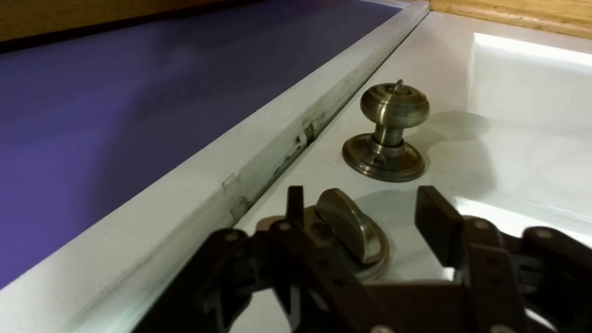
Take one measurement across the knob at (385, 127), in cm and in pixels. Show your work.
Actual size ≈ 7.4 cm
Endpoints: (381, 180), (389, 83)
Size in pixels = √((389 - 381)² + (180 - 83)²) = 97 px
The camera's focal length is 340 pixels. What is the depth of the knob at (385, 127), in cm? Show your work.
Depth = focal length × actual size / size in pixels = 340 × 7.4 / 97 = 25.9 cm
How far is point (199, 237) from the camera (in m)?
0.186
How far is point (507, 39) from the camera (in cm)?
78.2
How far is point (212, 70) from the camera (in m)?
0.409
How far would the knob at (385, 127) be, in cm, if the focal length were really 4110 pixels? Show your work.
Depth = focal length × actual size / size in pixels = 4110 × 7.4 / 97 = 313.5 cm
